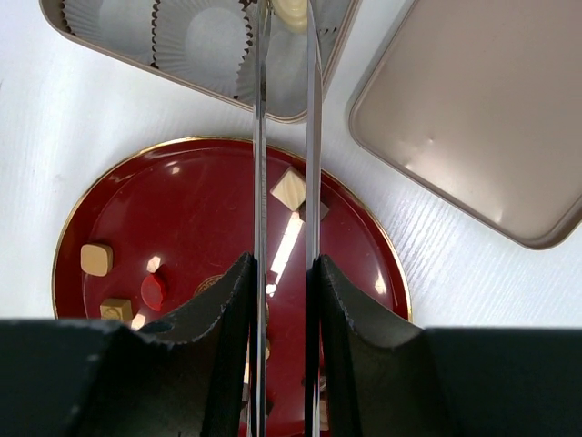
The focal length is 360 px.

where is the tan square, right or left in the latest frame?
Left
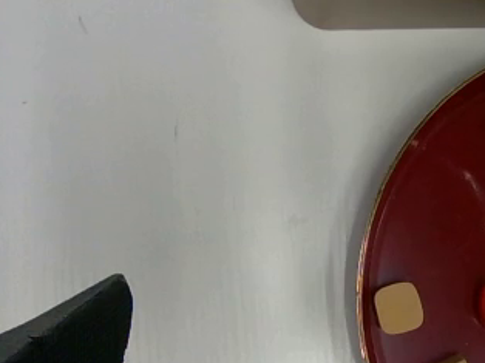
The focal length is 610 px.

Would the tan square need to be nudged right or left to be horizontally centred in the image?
Left
